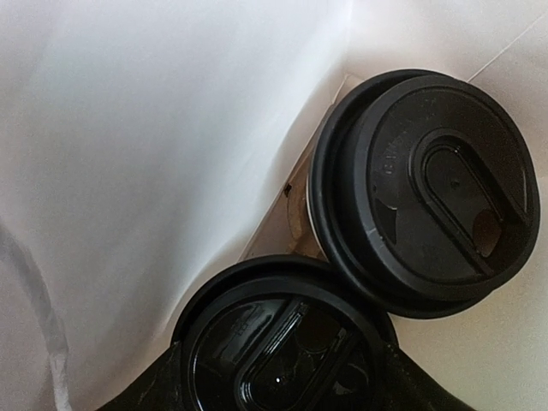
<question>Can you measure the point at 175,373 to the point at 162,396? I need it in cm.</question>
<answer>roughly 1.2 cm</answer>
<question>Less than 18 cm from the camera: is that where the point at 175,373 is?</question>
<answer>yes</answer>
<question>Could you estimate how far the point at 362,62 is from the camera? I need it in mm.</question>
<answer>roughly 213 mm</answer>
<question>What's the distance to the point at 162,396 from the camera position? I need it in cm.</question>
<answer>roughly 7.0 cm</answer>
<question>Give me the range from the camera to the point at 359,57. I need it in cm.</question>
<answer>roughly 21.3 cm</answer>
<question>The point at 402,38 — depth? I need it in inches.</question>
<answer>roughly 8.1 in</answer>
